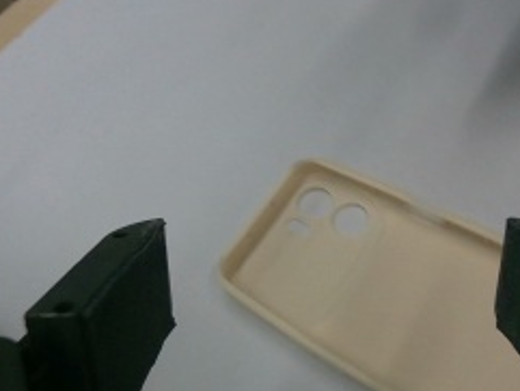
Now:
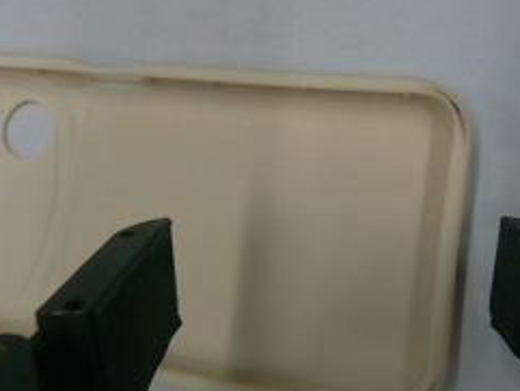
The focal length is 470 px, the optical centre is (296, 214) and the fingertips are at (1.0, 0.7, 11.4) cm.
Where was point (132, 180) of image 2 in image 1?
[409, 277]
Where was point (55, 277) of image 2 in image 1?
[334, 312]
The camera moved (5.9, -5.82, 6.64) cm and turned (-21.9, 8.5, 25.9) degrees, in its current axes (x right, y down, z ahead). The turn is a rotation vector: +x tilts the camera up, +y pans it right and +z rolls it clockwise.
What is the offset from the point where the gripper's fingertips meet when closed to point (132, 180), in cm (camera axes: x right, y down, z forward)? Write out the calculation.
Match in image 1: (409, 277)
Lens distortion: small
With the camera's turn undone = (409, 277) rotated by (21.9, -8.5, -25.9) degrees = (317, 59)
Disparity in x = 317 - 132 = 185 px
Pixels from centre = 317 - 296 = 21 px
Depth = (focal length * move right - pixels from centre * move ahead) / disparity = (470 * 5.9 - 21 * 6.64) / 185 = (2773 - 139.44) / 185 = 2633.56 / 185 = 14.2 cm
Right of the camera = (x - centre x) * depth / focal length = (132 - 296) * 14.2 / 470 = -5.0 cm
Down from the camera = (y - centre y) * depth / focal length = (180 - 214) * 14.2 / 470 = -1.0 cm
From the fingertips = (right, down, depth) - fingertips = (-5.0, -1.0, 14.2) - (1.0, 0.7, 11.4) = (-6.0, -1.7, 2.8) cm
Would the fingertips close on that exact spot? no
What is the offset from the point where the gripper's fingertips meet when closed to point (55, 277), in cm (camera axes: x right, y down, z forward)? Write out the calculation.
Match in image 1: (334, 312)
Lens distortion: small
With the camera's turn undone = (334, 312) rotated by (21.9, -8.5, -25.9) degrees = (264, 125)
Disparity in x = 264 - 55 = 209 px
Pixels from centre = 264 - 296 = -32 px
Depth = (focal length * move right - pixels from centre * move ahead) / disparity = (470 * 5.9 - (-32) * 6.64) / 209 = (2773 - (-212.48)) / 209 = 2985.48 / 209 = 14.3 cm
Right of the camera = (x - centre x) * depth / focal length = (55 - 296) * 14.3 / 470 = -7.3 cm
Down from the camera = (y - centre y) * depth / focal length = (277 - 214) * 14.3 / 470 = 1.9 cm
From the fingertips = (right, down, depth) - fingertips = (-7.3, 1.9, 14.3) - (1.0, 0.7, 11.4) = (-8.3, 1.2, 2.9) cm
Would the fingertips close on that exact spot? no
